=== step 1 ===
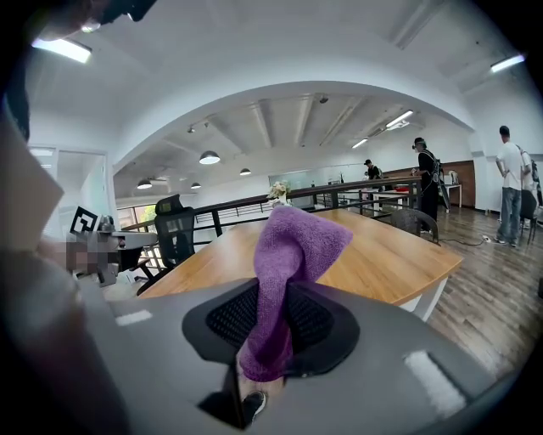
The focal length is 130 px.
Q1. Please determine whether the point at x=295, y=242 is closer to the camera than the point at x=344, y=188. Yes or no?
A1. Yes.

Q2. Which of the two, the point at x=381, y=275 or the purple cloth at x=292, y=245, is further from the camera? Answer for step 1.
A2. The point at x=381, y=275.

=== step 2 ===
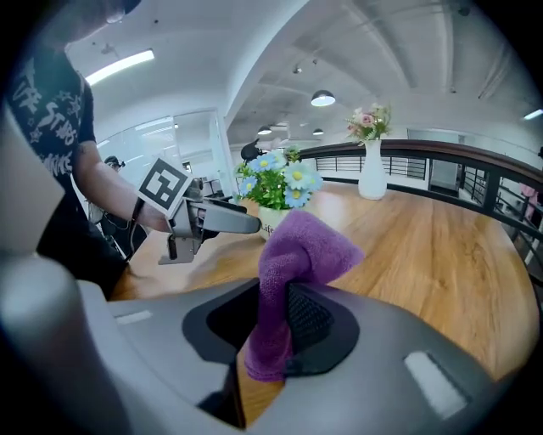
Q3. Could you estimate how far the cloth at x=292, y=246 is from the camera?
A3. 104 millimeters.

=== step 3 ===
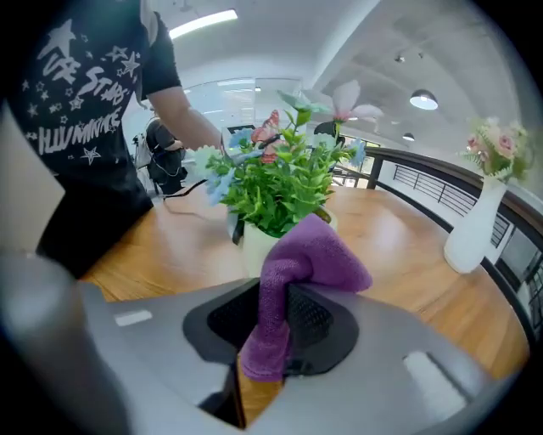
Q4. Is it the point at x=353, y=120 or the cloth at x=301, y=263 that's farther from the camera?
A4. The point at x=353, y=120.

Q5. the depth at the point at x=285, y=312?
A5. 93 millimeters.

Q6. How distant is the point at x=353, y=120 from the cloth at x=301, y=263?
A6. 5503 millimeters.

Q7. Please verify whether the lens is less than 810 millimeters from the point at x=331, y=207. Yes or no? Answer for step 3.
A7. Yes.

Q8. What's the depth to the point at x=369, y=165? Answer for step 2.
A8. 357 millimeters.

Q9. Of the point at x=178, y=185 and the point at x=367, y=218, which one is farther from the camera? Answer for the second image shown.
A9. The point at x=367, y=218.

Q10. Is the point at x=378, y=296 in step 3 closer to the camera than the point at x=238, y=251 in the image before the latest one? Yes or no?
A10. Yes.

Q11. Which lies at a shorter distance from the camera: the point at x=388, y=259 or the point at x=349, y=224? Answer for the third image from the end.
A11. The point at x=388, y=259.

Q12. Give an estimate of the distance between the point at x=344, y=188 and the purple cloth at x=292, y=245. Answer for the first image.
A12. 1297 millimeters.

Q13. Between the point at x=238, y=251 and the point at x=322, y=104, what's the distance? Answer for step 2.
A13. 3300 millimeters.

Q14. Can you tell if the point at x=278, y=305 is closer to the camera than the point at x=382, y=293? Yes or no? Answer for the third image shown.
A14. Yes.

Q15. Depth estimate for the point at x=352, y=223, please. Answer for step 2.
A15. 281 millimeters.

